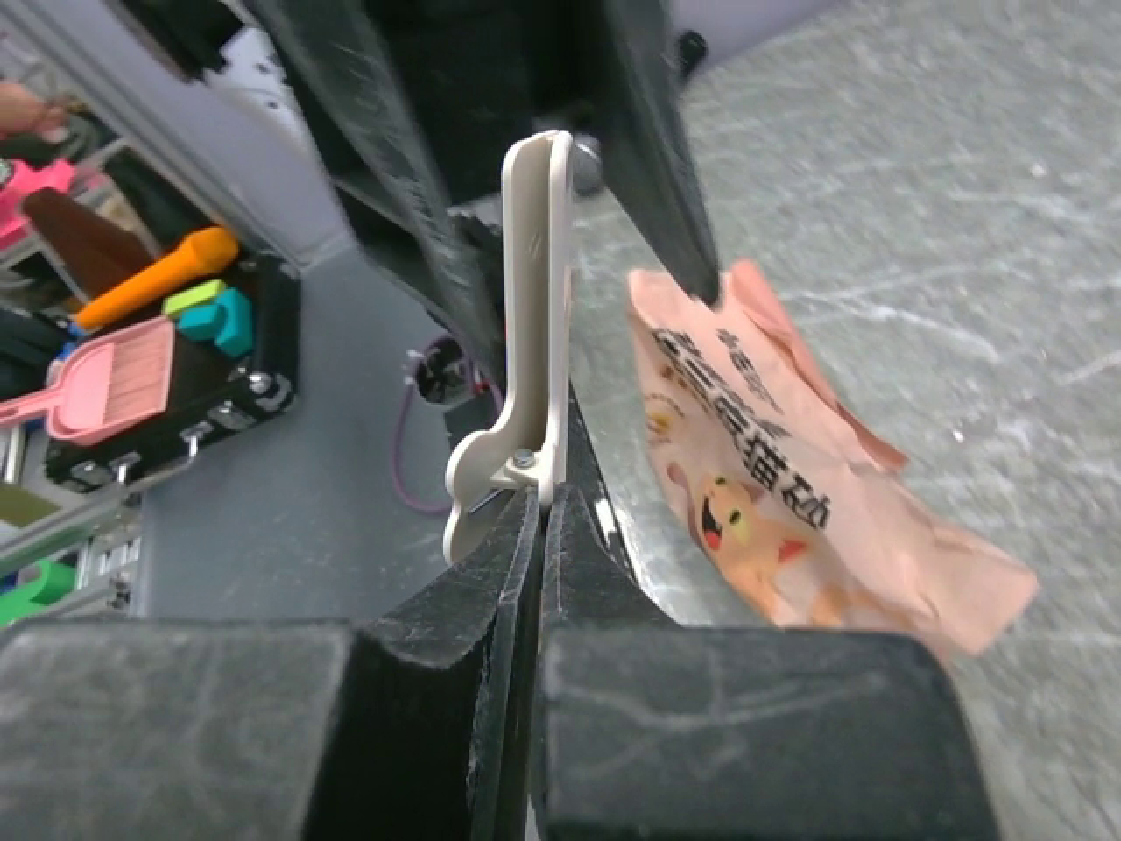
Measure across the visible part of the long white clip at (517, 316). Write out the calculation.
True span ~ 6.9 cm
Edge pixels: (504, 490), (531, 137)
Span in pixels = sqrt((531 - 504)**2 + (490 - 137)**2) = 354 px
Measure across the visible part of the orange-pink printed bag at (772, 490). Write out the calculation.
True span ~ 12.4 cm
Edge pixels: (705, 552), (853, 418)
Span in pixels = sqrt((853 - 705)**2 + (552 - 418)**2) = 200 px
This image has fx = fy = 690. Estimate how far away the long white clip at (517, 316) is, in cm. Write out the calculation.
Distance = focal length * true span / span in pixels = 690 * 6.9 / 354 = 13.4 cm
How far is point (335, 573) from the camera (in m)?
0.622
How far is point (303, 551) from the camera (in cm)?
64.8
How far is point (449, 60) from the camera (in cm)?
17.7
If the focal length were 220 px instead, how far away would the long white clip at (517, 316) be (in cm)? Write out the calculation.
Distance = focal length * true span / span in pixels = 220 * 6.9 / 354 = 4.3 cm
